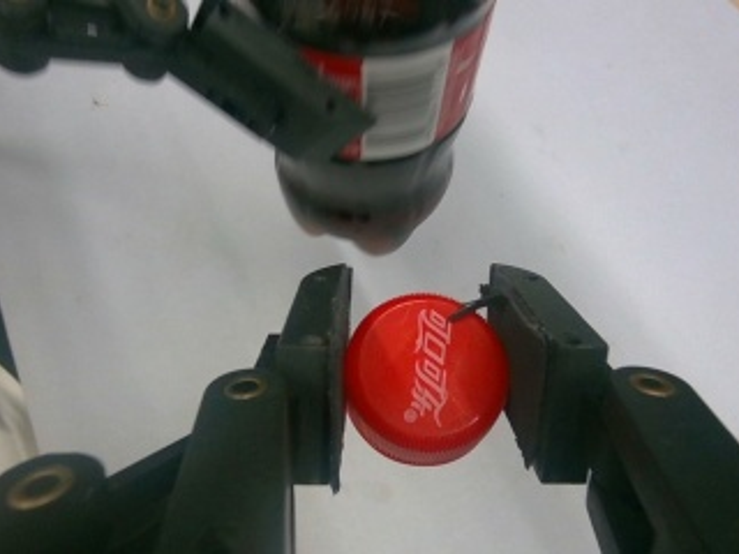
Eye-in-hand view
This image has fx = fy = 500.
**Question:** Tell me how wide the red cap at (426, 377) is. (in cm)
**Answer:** About 2.5 cm across.

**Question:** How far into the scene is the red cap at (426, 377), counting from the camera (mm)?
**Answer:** 75 mm from the camera.

